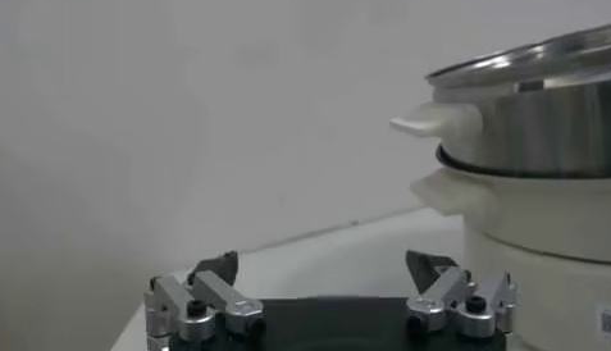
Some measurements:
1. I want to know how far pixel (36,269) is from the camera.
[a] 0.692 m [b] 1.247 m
a
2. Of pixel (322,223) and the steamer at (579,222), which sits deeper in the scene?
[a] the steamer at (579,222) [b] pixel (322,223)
b
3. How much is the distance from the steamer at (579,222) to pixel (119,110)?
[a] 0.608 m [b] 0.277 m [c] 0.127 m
a
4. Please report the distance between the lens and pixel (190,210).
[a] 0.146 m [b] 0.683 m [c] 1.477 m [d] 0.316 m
b
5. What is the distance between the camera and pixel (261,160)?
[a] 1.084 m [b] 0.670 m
b
